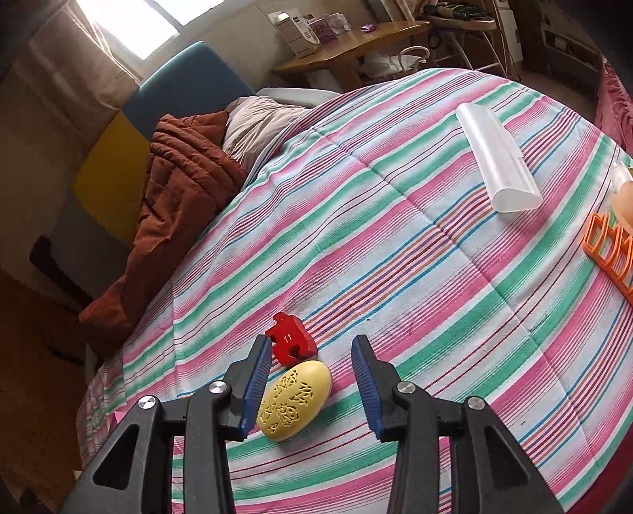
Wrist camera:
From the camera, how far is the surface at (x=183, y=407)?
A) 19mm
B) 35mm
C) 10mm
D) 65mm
D
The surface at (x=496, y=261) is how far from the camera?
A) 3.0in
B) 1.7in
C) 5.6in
C
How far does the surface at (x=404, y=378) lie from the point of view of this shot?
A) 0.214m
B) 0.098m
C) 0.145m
C
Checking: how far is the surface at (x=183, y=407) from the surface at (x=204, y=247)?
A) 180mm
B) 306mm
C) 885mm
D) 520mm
B
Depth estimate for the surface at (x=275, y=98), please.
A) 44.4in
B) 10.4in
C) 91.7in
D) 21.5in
D
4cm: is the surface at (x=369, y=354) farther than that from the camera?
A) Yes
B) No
A
